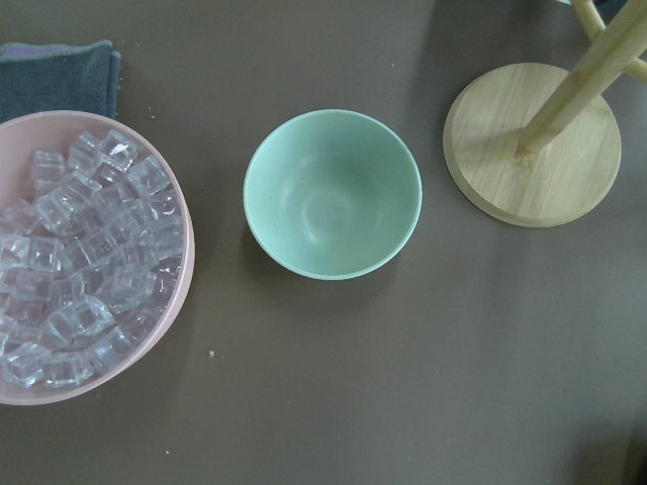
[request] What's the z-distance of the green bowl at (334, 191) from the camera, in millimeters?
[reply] 397
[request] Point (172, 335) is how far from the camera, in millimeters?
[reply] 390
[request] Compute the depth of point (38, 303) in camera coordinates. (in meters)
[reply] 0.358
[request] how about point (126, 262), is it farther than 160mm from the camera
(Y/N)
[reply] Y
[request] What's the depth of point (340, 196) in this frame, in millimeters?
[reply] 396
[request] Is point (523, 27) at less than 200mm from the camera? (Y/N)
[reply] N
